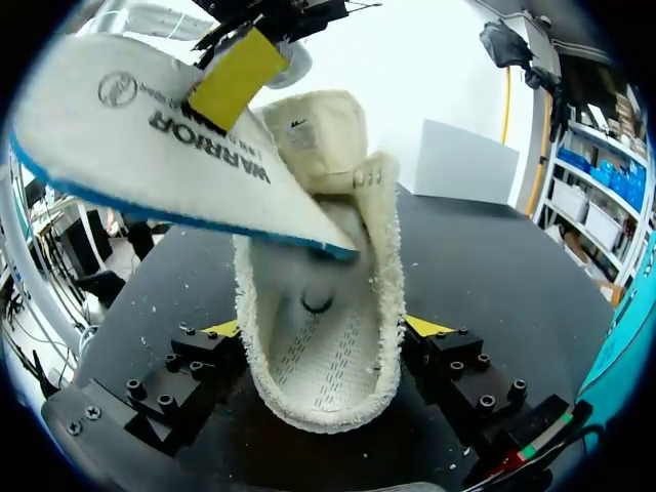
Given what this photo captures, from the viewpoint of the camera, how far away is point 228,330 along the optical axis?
8.6 cm

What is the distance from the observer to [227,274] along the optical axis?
0.559 feet

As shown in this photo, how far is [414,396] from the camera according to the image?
9.2 cm

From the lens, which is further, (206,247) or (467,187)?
(467,187)

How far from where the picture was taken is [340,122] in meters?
0.122

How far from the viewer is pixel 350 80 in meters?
1.075

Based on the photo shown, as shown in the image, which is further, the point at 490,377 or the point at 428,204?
the point at 428,204

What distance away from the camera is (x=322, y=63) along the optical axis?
100.2cm

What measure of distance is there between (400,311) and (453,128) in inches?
14.41

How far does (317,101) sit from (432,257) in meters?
0.179

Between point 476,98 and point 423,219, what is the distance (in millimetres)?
1583

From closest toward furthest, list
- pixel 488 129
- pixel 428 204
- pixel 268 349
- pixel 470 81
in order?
pixel 268 349 < pixel 428 204 < pixel 470 81 < pixel 488 129

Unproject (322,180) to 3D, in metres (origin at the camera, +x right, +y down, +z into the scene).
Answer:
(-0.005, -0.039, 0.131)

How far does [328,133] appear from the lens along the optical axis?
122 millimetres

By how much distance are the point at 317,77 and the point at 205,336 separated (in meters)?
1.452

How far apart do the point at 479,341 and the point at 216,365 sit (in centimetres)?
10.3

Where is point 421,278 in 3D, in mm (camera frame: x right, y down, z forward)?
(81, 31, 180)

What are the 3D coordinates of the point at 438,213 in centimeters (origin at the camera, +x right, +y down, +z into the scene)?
(16.6, -4.6, 30.5)

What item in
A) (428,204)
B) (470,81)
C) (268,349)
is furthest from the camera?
(470,81)

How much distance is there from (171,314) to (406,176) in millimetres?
414

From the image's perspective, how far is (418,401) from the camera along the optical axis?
0.089 m

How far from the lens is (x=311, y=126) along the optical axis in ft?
0.394

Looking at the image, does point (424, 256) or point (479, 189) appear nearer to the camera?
point (424, 256)
